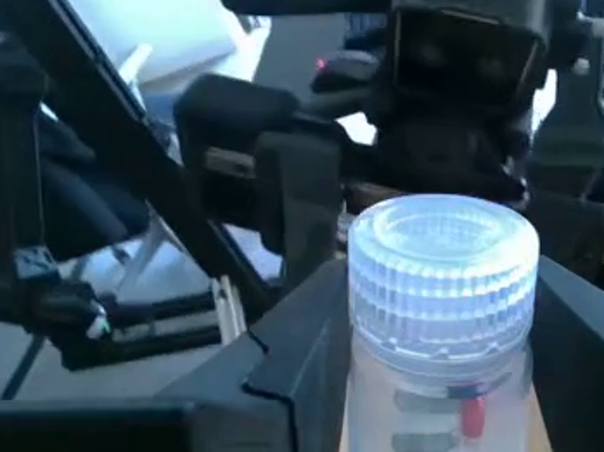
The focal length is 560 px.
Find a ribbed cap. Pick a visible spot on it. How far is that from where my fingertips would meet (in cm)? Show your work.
Where the fingertips would meet: pixel (437, 281), depth ≈ 10.9 cm
Ribbed cap: pixel (443, 286), depth ≈ 7.9 cm
Ahead = object depth - fingertip depth = 7.9 - 10.9 = -3.0 cm
Right of the fingertips ≈ -0.2 cm
Down from the fingertips ≈ -0.4 cm
Straight-line distance = sqrt(ahead^2 + right^2 + down^2) = sqrt((-3.0)^2 + (-0.2)^2 + (-0.4)^2) = 3.0 cm
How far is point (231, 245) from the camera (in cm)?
55.0
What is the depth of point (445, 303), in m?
0.08
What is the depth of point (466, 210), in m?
0.10
